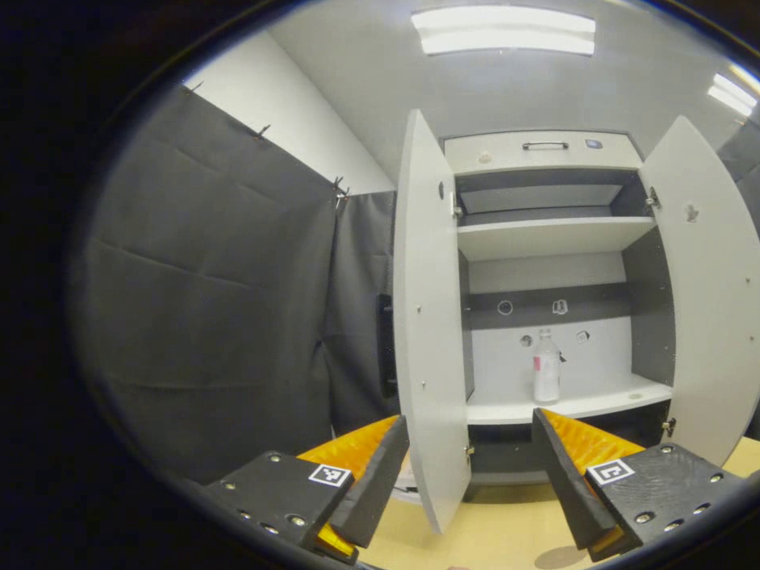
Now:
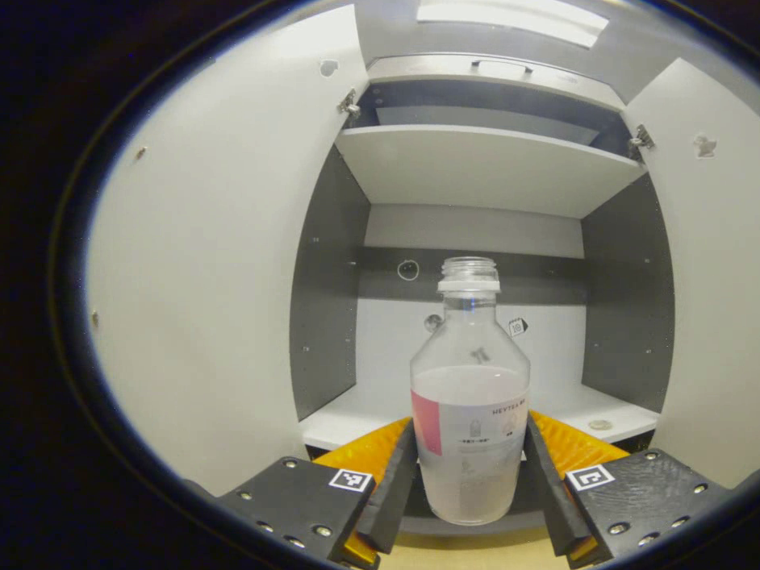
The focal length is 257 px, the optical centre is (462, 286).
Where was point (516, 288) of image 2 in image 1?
[580, 310]
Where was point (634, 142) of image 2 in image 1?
[648, 202]
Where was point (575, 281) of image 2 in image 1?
[621, 300]
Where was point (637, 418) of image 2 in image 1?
[660, 392]
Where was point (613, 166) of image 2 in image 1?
[634, 224]
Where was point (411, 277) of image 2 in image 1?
[508, 312]
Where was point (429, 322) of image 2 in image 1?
[523, 340]
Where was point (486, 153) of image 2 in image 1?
[549, 232]
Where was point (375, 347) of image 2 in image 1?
[490, 360]
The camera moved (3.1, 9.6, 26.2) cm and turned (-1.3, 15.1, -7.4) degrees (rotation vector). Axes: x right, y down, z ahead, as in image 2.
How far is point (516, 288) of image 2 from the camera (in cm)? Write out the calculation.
Same point in image 1: (580, 310)
Lens distortion: too large to triangulate
Depth by eye ≈ 53.6 cm
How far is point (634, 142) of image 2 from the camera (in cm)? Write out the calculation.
Same point in image 1: (648, 202)
Lens distortion: too large to triangulate
Depth by eye ≈ 30.9 cm
